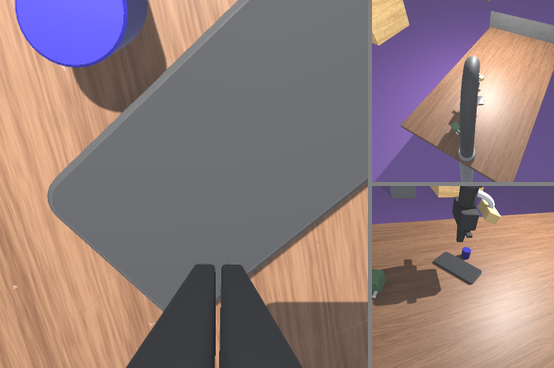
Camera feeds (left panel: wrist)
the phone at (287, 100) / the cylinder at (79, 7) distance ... 6.5 cm
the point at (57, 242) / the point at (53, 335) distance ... 4.0 cm
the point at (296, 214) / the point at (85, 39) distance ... 8.5 cm
